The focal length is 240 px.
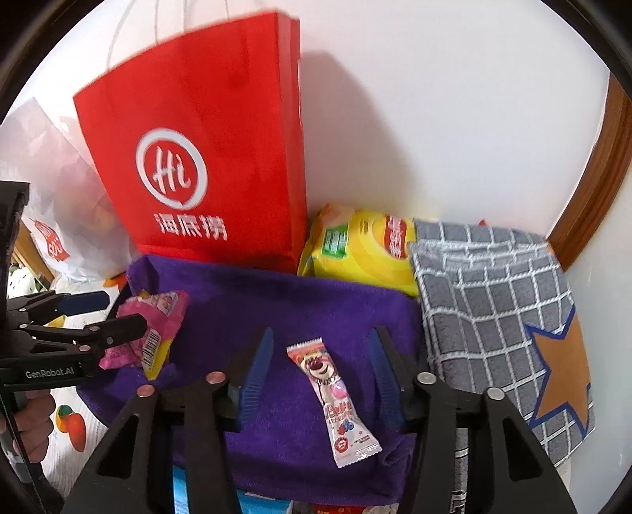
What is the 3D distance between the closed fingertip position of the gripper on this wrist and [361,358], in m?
0.111

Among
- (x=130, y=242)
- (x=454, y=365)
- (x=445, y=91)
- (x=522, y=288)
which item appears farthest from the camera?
(x=130, y=242)

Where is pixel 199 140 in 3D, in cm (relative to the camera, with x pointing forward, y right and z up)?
(14.9, -9.3, 9.8)

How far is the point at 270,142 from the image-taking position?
0.487 ft

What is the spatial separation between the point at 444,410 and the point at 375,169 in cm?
28.1

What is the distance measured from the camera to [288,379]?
0.210 metres

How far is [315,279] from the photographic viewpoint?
0.828 feet

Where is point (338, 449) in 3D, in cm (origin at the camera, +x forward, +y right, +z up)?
(15.5, 1.4, -14.4)

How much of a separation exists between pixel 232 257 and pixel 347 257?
0.126 metres

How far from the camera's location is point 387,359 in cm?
8.7

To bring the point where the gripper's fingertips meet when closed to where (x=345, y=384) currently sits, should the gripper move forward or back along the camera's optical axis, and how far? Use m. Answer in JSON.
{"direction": "forward", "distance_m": 0.075}

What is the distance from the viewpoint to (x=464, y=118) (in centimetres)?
20.9

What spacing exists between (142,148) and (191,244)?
122mm

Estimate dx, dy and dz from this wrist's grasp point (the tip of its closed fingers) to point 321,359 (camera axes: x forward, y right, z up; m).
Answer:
(0.080, -0.001, -0.045)

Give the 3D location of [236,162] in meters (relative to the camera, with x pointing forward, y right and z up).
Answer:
(0.164, -0.064, 0.081)

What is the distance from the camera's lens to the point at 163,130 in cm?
14.0

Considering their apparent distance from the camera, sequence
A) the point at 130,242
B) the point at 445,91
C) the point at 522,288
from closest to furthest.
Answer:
the point at 445,91
the point at 522,288
the point at 130,242

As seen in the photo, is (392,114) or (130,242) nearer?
(392,114)

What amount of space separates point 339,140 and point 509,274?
0.886ft

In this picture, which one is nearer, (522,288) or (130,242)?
(522,288)

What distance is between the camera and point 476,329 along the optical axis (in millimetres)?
218

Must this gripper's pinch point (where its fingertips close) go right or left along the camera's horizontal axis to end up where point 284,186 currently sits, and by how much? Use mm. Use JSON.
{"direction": "left", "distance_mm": 30}

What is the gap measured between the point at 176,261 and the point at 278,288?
0.134 metres

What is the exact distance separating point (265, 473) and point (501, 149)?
1.459 ft

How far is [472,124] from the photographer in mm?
213

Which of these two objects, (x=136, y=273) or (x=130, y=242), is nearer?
(x=136, y=273)

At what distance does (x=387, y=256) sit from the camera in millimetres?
270
